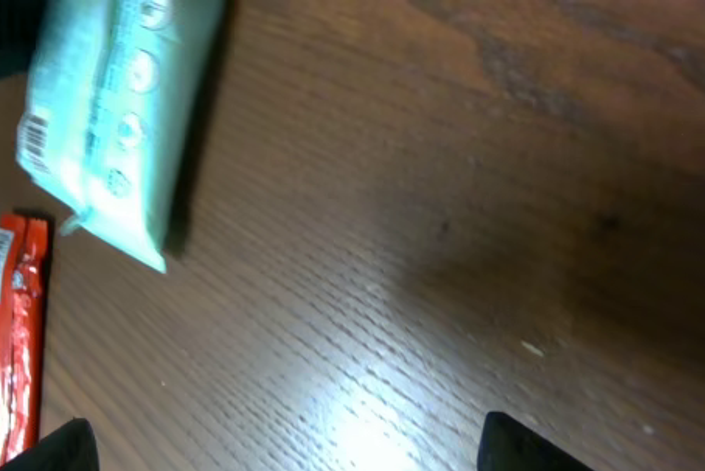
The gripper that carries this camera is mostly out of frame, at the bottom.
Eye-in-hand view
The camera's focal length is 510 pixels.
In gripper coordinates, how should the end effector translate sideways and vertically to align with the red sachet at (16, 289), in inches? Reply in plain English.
It's 4.7 in left and 1.0 in down in the gripper's frame.
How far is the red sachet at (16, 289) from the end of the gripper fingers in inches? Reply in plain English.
Distance is 6.9 in.
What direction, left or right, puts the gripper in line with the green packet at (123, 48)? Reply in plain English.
My answer: left.
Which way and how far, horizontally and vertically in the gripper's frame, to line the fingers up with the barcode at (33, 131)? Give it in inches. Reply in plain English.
The alignment correction needed for the barcode at (33, 131) in the gripper frame is 3.7 in left and 1.7 in up.
